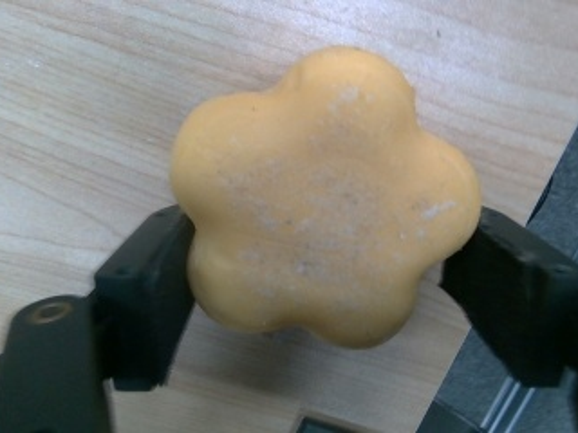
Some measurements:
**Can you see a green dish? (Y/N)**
N

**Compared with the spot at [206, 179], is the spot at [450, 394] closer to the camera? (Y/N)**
N

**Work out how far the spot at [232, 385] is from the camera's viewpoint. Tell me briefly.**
The scene depth at the spot at [232, 385] is 124 mm.

